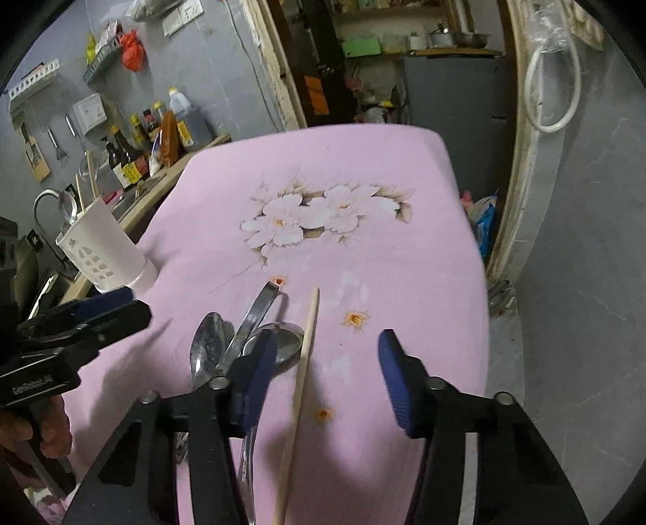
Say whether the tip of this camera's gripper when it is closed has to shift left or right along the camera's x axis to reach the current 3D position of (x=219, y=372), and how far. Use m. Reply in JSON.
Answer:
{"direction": "left", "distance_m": 0.072}

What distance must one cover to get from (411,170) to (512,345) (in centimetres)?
85.9

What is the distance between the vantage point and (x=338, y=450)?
0.106m

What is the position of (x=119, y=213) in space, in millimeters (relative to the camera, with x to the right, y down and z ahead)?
(-777, -225, 679)

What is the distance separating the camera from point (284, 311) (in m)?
0.175

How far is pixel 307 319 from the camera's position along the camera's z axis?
16.4cm

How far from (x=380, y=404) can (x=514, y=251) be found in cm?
94.4

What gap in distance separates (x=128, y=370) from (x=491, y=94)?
1.259 meters

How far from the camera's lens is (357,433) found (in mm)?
111

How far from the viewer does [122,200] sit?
0.671 metres

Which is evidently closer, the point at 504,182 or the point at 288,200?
the point at 288,200

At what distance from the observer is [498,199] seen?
0.772 m

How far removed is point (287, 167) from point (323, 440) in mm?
351

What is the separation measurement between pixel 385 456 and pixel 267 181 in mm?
351

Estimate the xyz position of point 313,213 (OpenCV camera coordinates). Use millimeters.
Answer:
(-11, -62, 257)

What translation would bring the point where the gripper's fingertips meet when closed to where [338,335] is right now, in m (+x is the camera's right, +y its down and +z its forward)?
(0.008, 0.003, 0.023)

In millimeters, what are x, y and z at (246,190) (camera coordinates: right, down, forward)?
(-115, -121, 340)

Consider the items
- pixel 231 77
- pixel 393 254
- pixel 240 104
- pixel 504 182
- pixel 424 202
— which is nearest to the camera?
pixel 393 254

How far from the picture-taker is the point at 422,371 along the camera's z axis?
0.083 meters

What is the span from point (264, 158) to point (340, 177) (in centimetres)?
16.3

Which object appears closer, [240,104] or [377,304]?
[377,304]

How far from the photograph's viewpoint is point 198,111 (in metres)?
0.594

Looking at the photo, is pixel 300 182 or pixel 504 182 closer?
pixel 300 182

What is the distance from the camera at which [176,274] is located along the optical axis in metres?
0.251

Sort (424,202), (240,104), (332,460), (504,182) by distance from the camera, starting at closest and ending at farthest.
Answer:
1. (332,460)
2. (424,202)
3. (240,104)
4. (504,182)

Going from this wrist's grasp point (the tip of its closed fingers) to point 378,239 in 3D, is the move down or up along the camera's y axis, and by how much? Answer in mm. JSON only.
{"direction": "up", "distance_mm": 64}

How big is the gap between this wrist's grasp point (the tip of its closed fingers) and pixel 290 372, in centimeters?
3.5
